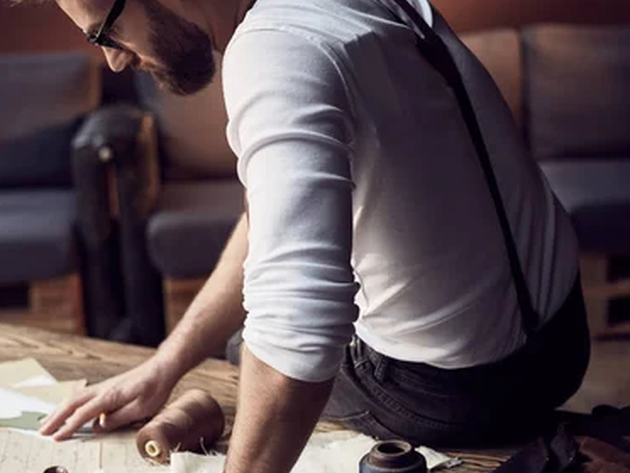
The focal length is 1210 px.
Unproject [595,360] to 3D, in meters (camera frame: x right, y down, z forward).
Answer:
(0.90, 0.40, 3.84)

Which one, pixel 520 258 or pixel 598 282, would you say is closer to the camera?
pixel 520 258

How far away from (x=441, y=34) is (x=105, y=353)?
827mm

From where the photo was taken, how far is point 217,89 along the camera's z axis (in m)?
4.18

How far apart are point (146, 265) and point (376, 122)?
2568 mm

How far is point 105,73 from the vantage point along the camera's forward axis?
4421mm

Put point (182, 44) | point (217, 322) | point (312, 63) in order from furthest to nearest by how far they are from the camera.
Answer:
point (217, 322)
point (182, 44)
point (312, 63)

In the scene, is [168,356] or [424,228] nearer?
[424,228]

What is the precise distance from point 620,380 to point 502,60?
1.25 meters

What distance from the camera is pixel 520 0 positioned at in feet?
15.1

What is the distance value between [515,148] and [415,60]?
211 millimetres

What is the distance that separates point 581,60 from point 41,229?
1.93m

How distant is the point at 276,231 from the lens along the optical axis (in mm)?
1261

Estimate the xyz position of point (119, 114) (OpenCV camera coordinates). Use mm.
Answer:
(-634, -396, 3957)

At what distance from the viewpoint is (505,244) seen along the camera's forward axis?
4.99 ft

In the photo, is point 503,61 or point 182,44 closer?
point 182,44

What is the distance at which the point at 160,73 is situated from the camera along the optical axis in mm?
1604

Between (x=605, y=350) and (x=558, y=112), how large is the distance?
2.88 feet

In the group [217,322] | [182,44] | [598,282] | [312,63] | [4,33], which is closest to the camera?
[312,63]

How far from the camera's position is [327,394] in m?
1.33

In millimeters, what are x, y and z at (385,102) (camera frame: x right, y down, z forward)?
(80, -152, 1369)

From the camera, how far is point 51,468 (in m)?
1.58

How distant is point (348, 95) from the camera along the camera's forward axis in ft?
4.31
